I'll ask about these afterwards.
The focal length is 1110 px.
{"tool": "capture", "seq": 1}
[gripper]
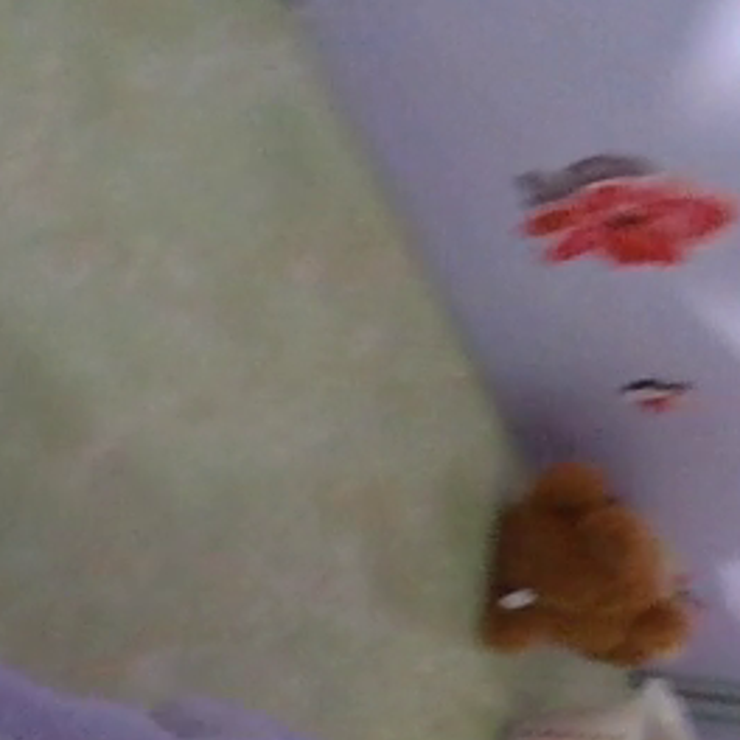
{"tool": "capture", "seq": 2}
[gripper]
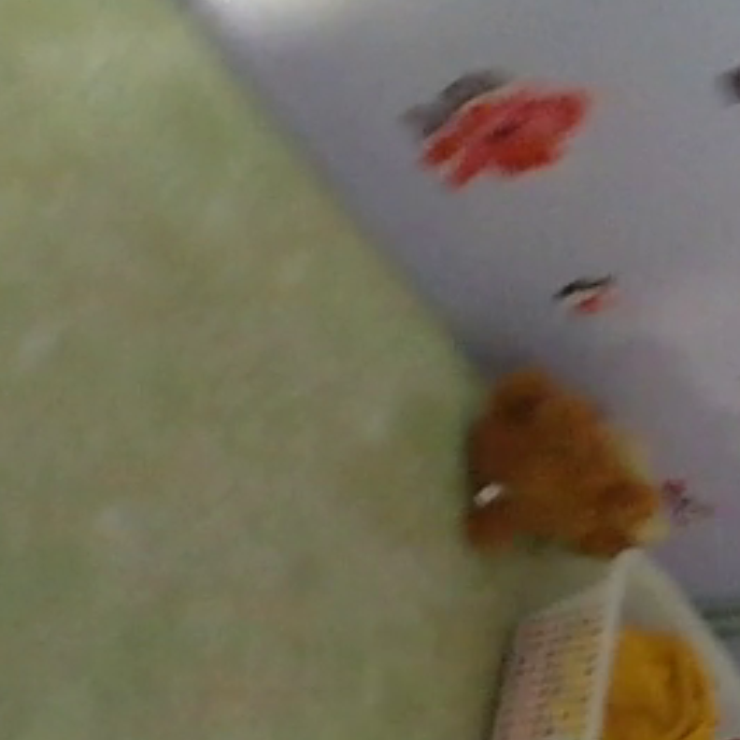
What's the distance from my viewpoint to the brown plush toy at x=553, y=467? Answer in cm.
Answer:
78.2
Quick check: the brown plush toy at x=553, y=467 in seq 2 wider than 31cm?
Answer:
No
